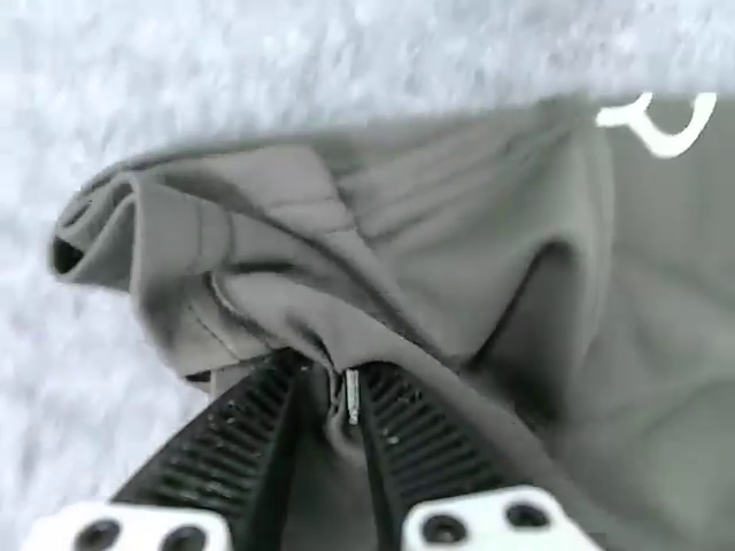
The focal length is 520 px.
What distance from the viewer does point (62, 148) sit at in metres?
0.145

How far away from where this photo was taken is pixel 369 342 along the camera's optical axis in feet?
0.407

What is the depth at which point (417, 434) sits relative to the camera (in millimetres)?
96

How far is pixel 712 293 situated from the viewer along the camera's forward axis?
171 mm

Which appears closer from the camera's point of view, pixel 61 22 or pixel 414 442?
pixel 414 442

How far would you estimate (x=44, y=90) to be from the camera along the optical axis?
143mm

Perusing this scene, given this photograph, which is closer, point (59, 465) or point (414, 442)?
point (414, 442)

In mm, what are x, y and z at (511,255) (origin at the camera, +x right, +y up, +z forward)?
(46, 4, 152)

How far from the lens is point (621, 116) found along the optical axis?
165 mm

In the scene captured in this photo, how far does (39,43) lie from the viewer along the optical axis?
14.3cm

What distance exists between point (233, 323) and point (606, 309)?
11.5 cm

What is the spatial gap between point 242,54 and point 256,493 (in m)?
0.119

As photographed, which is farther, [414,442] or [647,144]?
[647,144]

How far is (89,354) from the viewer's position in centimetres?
15.0

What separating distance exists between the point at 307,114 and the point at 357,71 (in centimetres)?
2.0

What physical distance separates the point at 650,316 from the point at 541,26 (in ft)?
0.322

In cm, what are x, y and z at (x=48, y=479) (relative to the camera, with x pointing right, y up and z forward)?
(-8.8, -6.1, 15.1)

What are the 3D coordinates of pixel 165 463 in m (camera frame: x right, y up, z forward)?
(-0.031, -0.032, 0.087)

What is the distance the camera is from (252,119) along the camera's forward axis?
152mm

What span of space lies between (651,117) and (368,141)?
9.2 centimetres

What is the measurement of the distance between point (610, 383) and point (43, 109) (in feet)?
0.610
